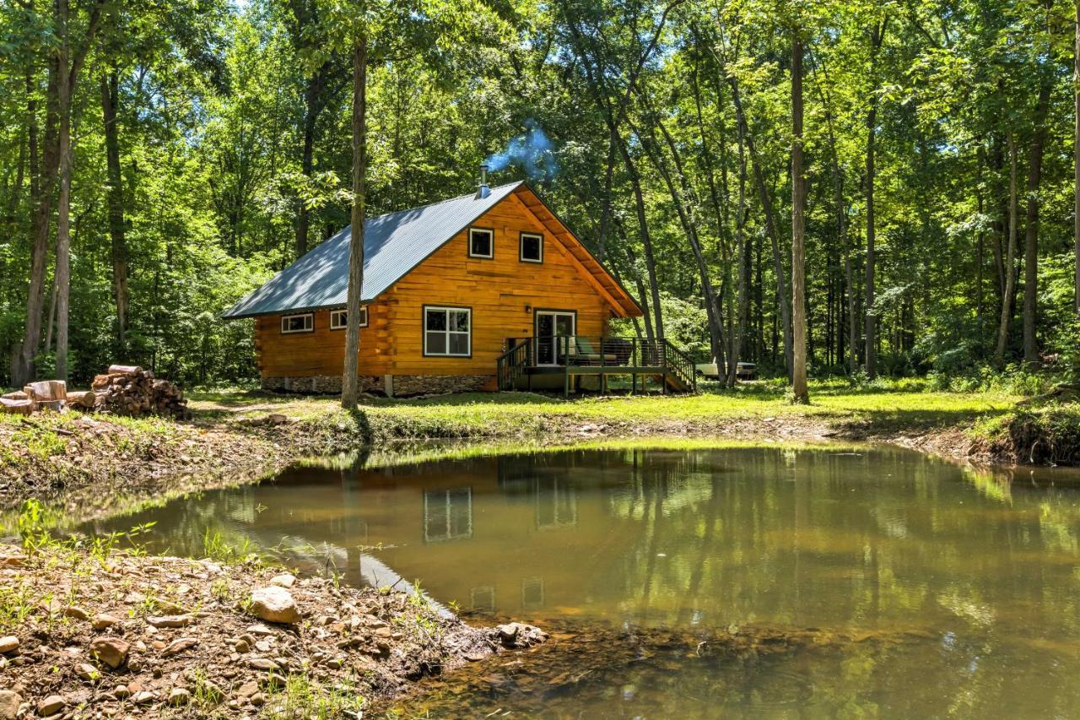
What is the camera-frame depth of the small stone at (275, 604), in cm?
419.5
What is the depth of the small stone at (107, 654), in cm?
354.3
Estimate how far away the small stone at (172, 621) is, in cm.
391.2
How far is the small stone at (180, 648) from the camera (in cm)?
373.2
